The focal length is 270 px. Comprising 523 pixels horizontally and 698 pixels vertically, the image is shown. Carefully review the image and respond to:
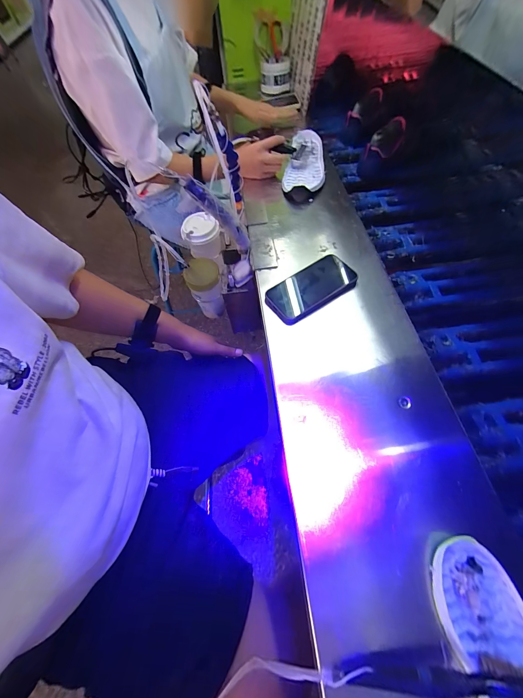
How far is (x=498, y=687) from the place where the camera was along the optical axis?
22.3 cm

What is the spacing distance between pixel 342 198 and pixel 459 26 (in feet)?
2.207

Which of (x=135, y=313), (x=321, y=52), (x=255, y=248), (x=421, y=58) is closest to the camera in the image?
(x=135, y=313)

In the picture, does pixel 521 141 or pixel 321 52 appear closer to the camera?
pixel 521 141

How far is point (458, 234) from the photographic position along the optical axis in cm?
58.0

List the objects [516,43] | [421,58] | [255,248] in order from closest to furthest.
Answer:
[255,248], [516,43], [421,58]

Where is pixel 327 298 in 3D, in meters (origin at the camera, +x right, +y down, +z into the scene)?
(0.115, -0.089, 0.468)

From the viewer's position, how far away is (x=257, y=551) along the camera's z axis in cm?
89.4

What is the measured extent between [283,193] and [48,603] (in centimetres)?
77.5

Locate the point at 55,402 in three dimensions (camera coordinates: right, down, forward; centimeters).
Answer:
(-22.1, 5.7, 28.7)

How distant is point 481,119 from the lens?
96.7 centimetres

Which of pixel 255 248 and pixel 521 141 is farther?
pixel 521 141

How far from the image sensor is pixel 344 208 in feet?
1.968

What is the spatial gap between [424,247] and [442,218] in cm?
10.1

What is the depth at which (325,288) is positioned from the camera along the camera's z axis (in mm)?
464

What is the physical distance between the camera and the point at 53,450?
27.6 cm

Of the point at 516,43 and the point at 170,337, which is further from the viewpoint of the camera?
the point at 516,43

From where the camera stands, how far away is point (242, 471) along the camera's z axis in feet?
3.358

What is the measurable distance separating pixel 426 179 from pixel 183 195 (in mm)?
677

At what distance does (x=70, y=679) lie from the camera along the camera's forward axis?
35.0 centimetres

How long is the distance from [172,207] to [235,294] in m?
0.448

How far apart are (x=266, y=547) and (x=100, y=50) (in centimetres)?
132.9

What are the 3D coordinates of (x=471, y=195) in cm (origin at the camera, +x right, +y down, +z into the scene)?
(50.4, -37.0, 64.3)
